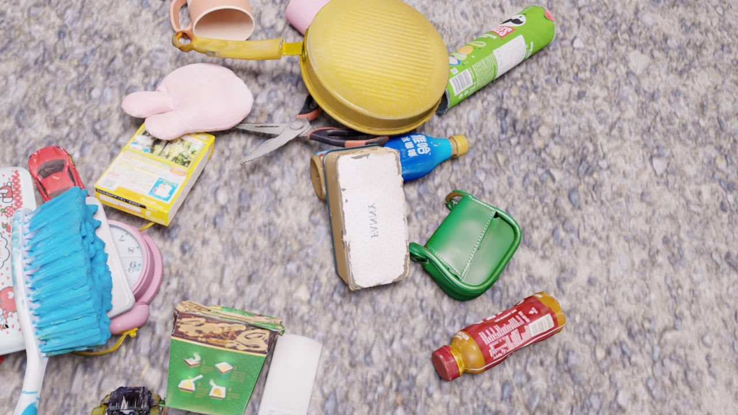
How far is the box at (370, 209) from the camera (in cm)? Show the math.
Edge pixels: (357, 148), (375, 286)
Actual size across the view ~ 17.1 cm
Size in pixels = sqrt((375 - 357)**2 + (286 - 148)**2) = 139 px
Focal length ~ 530 px
Depth = focal length * actual size / size in pixels = 530 * 17.1 / 139 = 65.2 cm
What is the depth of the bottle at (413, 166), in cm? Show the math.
Edge pixels: (311, 178), (467, 142)
Actual size across the view ~ 21.7 cm
Size in pixels = sqrt((467 - 311)**2 + (178 - 142)**2) = 160 px
Depth = focal length * actual size / size in pixels = 530 * 21.7 / 160 = 71.9 cm
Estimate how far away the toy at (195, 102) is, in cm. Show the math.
Edge pixels: (124, 112), (249, 89)
Actual size across the view ~ 16.3 cm
Size in pixels = sqrt((249 - 124)**2 + (112 - 89)**2) = 127 px
Depth = focal length * actual size / size in pixels = 530 * 16.3 / 127 = 68.0 cm
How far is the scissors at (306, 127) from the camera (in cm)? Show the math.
Edge pixels: (241, 159), (389, 139)
Actual size across the view ~ 19.7 cm
Size in pixels = sqrt((389 - 241)**2 + (159 - 139)**2) = 149 px
Depth = focal length * actual size / size in pixels = 530 * 19.7 / 149 = 70.1 cm
